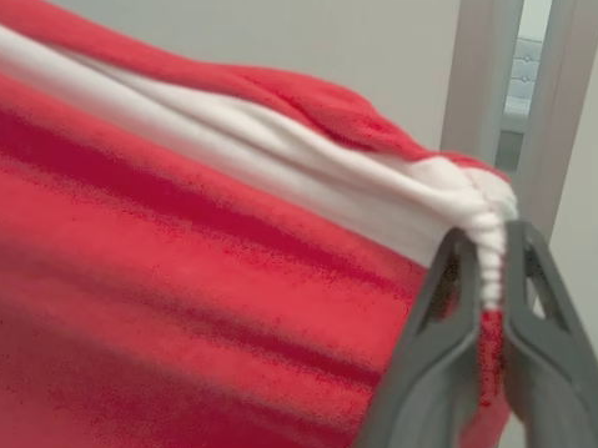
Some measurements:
Q1. What depth would a depth sensor at the camera report for pixel 596,104?
A1. Looks like 13.6 inches.

Q2. Depth to pixel 490,45, please.
A2. The depth is 14.2 inches.

Q3. In this picture, how far from the camera is pixel 583,248?
A3. Its depth is about 14.8 inches.

Q4. distance camera pixel 491,59
A4. It's about 14.3 inches away.

Q5. Taking 20 inches as the threshold, is pixel 556,61 beyond it from the camera? Yes or no?
A5. No

